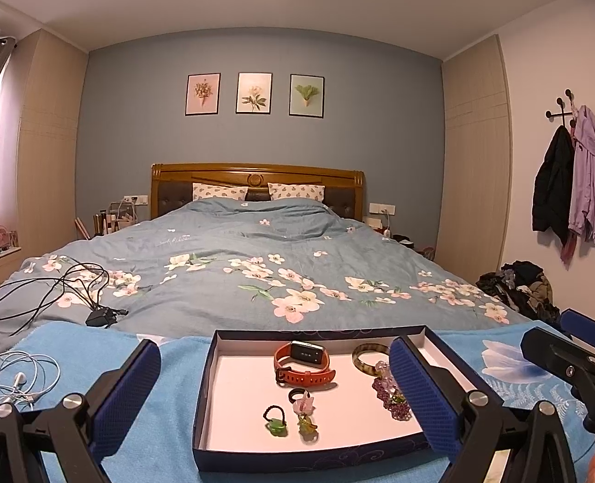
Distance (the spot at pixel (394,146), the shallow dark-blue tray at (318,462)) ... 101.5 in
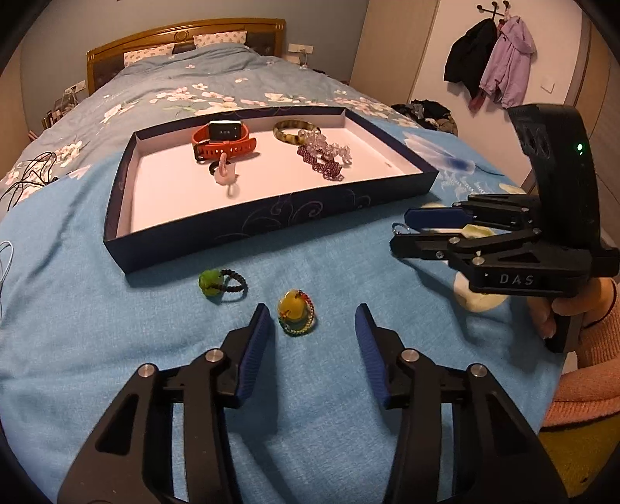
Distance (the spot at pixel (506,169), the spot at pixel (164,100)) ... 69.8 in
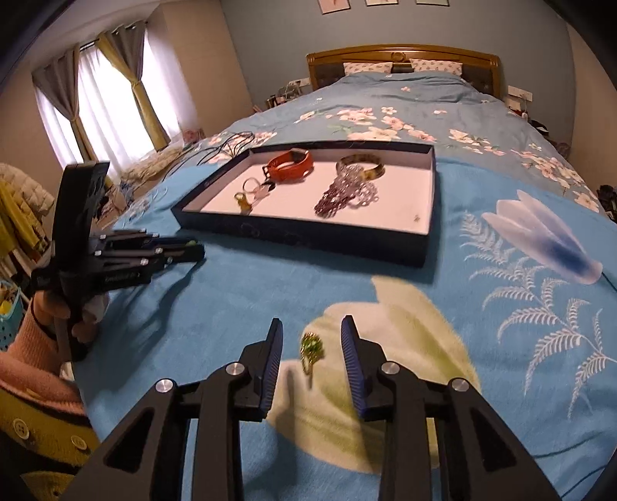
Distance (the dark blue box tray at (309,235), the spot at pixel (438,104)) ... 48.0 in
